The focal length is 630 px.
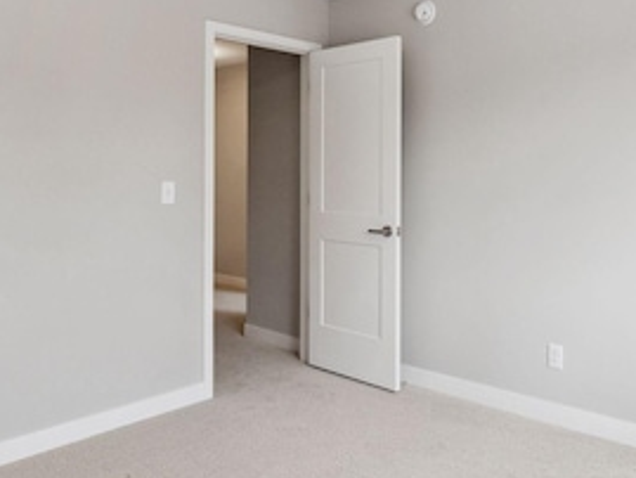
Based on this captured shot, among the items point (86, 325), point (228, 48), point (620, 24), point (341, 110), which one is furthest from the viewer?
point (228, 48)

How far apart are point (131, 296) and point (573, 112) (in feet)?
8.10

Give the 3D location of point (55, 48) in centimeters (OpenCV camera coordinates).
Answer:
(-120, -91, 313)

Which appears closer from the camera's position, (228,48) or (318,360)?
(318,360)

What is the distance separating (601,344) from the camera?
9.88 feet

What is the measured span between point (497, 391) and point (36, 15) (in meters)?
2.99

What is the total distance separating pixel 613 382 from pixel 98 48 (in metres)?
3.01

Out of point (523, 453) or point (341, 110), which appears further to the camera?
point (341, 110)

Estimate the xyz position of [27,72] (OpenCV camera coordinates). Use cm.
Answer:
(-129, -78, 306)

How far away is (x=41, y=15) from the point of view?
3.08 meters

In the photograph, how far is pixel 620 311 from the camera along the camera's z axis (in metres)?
2.92

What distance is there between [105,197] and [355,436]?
1.72 metres

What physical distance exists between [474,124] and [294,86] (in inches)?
63.9

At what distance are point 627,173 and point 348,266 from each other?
1.83 m

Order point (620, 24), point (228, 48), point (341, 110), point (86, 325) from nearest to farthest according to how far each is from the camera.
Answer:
point (620, 24), point (86, 325), point (341, 110), point (228, 48)

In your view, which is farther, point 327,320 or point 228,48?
point 228,48

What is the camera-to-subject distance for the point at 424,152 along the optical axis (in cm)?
378

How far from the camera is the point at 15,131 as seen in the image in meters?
3.05

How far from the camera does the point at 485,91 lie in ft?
11.1

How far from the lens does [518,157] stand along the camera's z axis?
129 inches

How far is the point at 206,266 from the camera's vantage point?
12.5 ft

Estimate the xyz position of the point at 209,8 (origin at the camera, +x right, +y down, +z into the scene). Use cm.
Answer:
(-59, -133, 365)

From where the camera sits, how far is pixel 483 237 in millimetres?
3498
